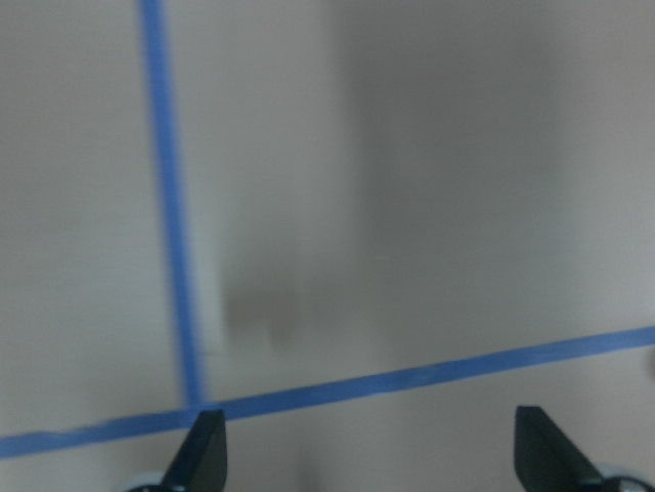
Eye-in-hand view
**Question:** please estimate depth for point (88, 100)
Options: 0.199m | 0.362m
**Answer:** 0.199m

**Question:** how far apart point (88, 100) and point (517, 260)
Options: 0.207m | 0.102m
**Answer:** 0.207m

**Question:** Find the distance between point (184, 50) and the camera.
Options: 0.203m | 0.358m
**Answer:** 0.203m

